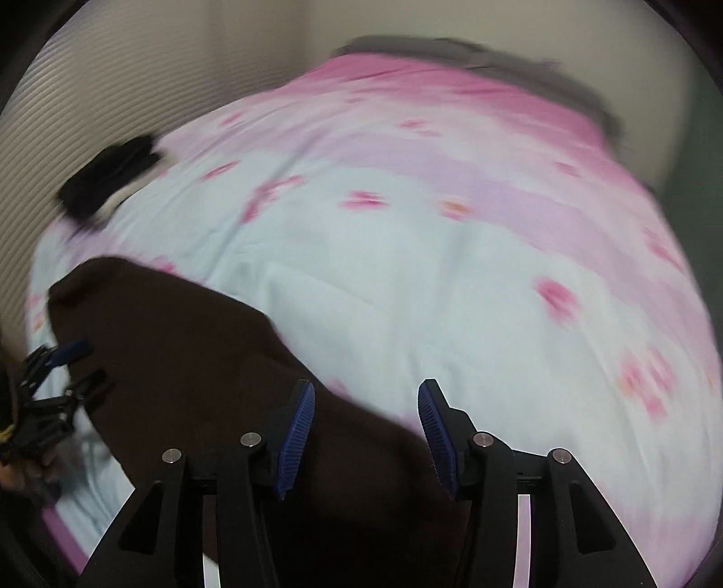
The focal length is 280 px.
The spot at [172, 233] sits 0.342 m from the camera.
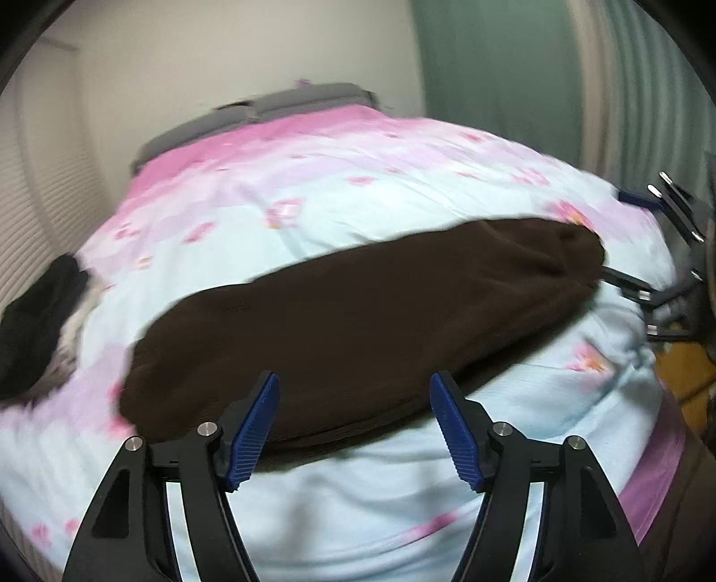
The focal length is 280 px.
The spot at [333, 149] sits 0.700 m from the camera.
